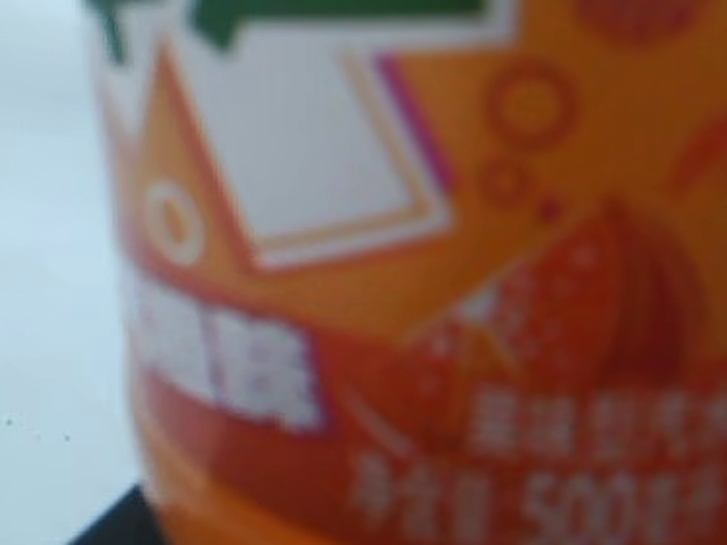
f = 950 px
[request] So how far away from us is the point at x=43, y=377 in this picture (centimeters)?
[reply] 33.8 centimeters
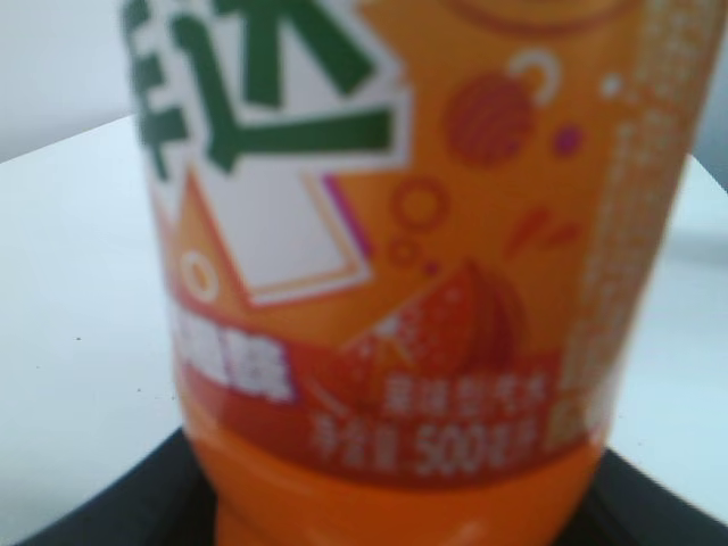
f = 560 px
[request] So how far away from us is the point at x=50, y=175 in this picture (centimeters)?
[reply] 51.9 centimeters
